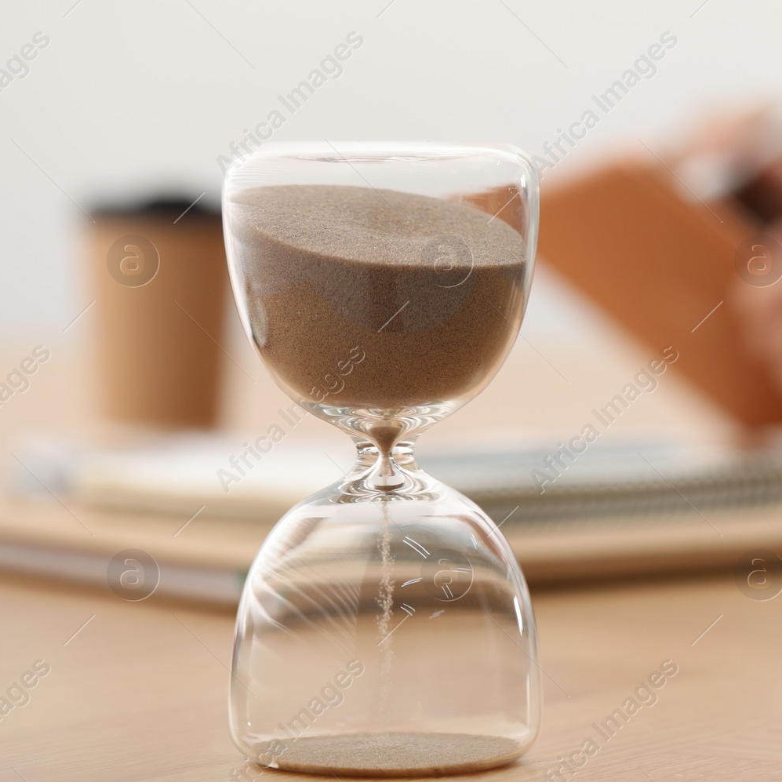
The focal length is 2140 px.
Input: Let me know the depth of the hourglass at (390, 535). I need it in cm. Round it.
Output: The depth is 43 centimeters.
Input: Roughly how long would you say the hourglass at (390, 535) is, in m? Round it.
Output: It's about 0.12 meters long.
